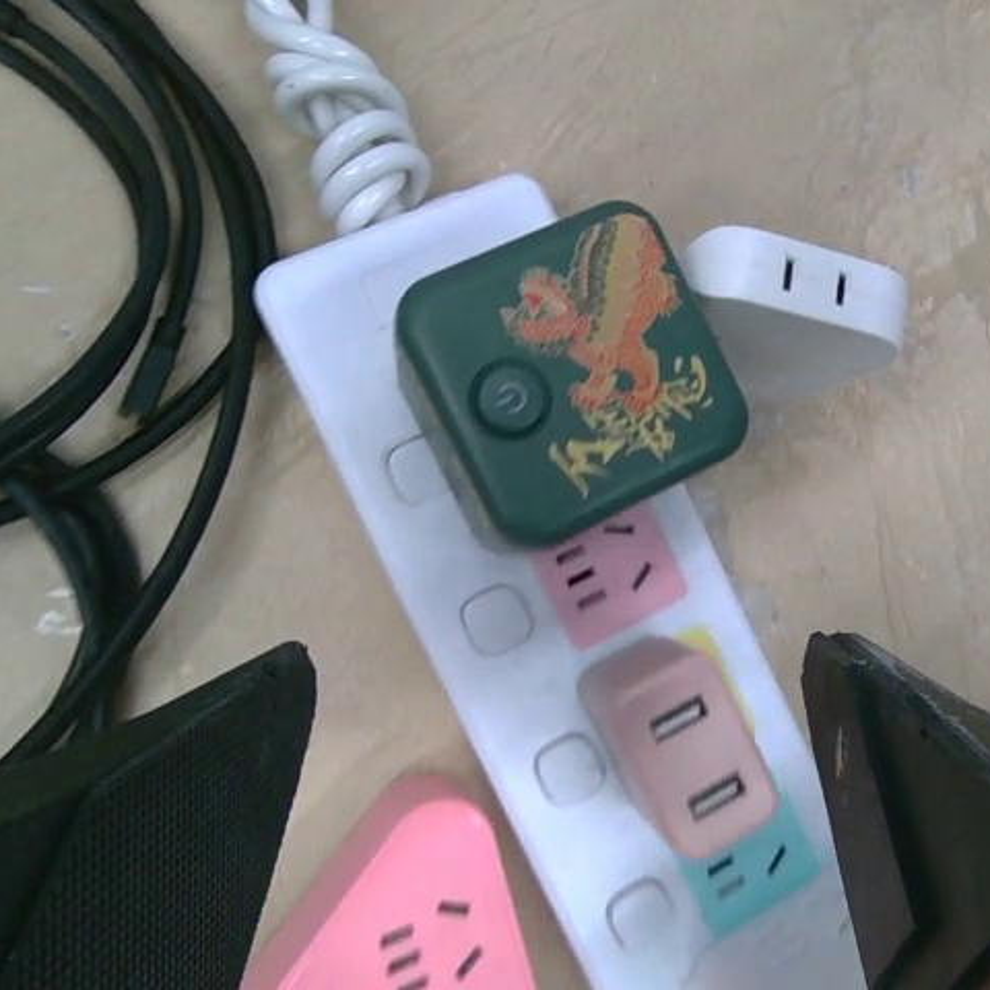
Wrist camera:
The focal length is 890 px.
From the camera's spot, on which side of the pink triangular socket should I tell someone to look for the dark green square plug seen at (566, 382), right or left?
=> Right
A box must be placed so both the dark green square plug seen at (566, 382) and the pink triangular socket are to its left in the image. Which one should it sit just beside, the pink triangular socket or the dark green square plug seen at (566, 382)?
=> The dark green square plug
